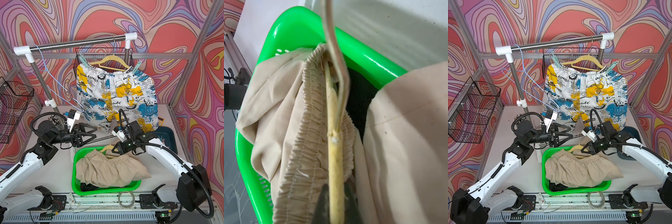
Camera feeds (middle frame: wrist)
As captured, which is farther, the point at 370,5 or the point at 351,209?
the point at 370,5

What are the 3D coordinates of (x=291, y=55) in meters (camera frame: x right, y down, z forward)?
(-0.057, -0.068, 0.208)

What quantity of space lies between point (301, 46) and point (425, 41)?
0.563ft

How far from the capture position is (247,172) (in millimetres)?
280

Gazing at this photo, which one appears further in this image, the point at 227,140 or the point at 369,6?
the point at 227,140

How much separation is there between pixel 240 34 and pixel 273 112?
46.8cm

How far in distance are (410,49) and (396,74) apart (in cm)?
10.2

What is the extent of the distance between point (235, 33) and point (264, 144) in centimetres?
52.6

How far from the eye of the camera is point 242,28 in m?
0.527

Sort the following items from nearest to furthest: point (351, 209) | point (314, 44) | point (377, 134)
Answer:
point (351, 209) → point (377, 134) → point (314, 44)

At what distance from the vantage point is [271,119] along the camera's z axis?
207 mm

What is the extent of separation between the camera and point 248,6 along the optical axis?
50.4 cm

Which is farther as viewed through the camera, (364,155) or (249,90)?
(249,90)

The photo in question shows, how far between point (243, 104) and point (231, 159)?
0.405 m

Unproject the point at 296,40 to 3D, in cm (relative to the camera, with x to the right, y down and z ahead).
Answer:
(-6.0, -10.1, 24.6)

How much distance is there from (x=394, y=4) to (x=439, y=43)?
0.081m

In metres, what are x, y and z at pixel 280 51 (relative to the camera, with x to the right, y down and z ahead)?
(-0.088, -0.089, 0.258)

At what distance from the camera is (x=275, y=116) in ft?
0.630

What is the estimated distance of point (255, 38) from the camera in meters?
0.469

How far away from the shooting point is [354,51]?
0.156 meters

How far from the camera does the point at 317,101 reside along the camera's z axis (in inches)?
4.88

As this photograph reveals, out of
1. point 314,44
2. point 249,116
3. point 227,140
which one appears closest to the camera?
point 249,116

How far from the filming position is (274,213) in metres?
0.102
